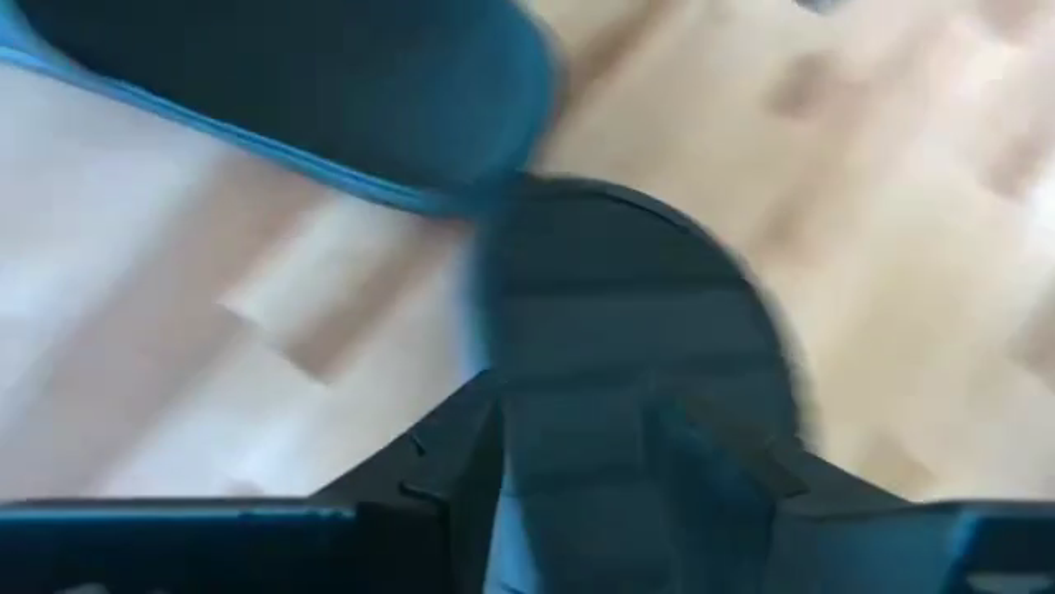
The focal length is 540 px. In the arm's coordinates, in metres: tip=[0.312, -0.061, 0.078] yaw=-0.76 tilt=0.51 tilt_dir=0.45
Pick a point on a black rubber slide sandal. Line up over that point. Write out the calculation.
Black rubber slide sandal: at (389, 93)
Going straight down, the gripper lands at: (524, 385)
Gap right in the image ≈ -0.047 m
Gap up in the image ≈ 0.106 m
Image right, in the arm's axes = (cos(yaw), sin(yaw)) = (cos(-0.76), sin(-0.76)) = (0.725, -0.689)
Image up, in the arm's axes = (-sin(yaw), cos(yaw)) = (0.689, 0.725)
Move = gap right × image right + gap up × image up = -0.047 × (0.725, -0.689) + 0.106 × (0.689, 0.725) = (0.039, 0.109) m
Goal = tip + move = (0.312, -0.061) + (0.039, 0.109) = (0.351, 0.048) m
Length of the move = √(0.039² + 0.109²) = 0.116 m
Already lined up (within 0.02 m)? 0.116 ≥ 0.02, so no
